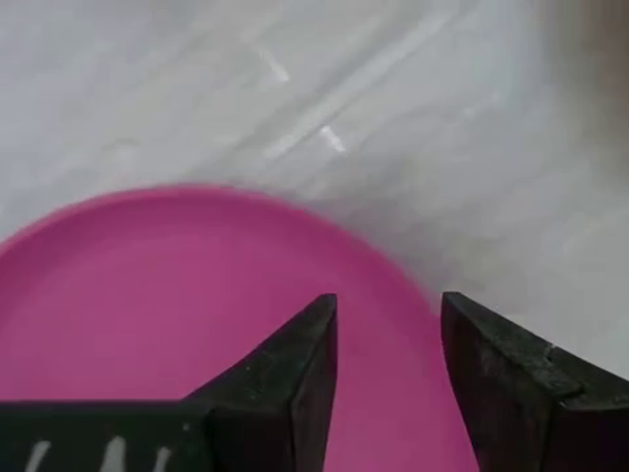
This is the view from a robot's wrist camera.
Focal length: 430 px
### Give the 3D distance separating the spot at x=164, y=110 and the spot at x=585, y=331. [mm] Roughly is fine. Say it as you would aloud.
One hundred eighty-six millimetres

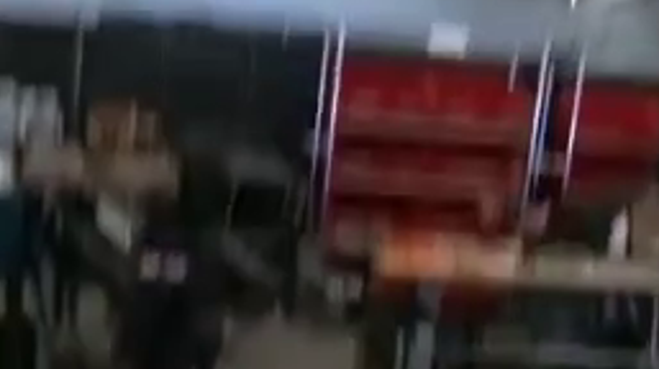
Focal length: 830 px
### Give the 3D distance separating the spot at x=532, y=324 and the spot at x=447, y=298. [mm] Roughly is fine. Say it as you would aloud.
Three hundred thirty-three millimetres

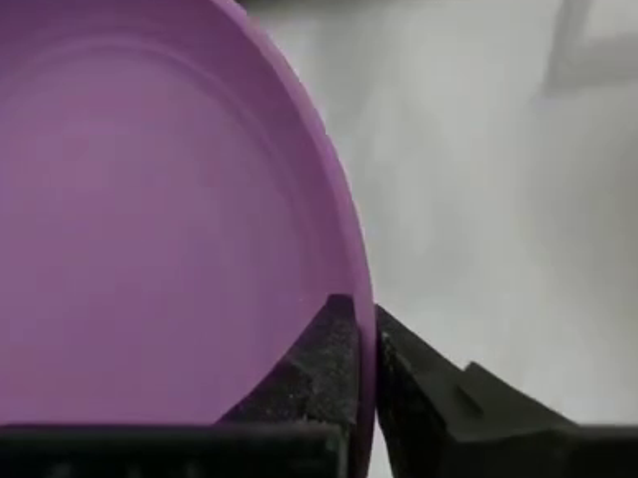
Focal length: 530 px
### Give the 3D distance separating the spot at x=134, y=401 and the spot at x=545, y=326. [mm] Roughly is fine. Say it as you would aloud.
Two hundred twenty-five millimetres

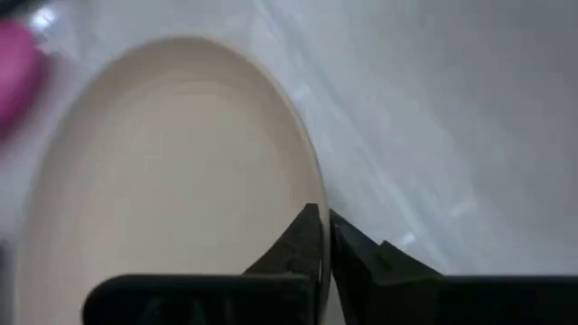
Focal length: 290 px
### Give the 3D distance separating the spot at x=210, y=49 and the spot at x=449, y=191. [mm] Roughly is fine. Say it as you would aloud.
One hundred thirty-two millimetres

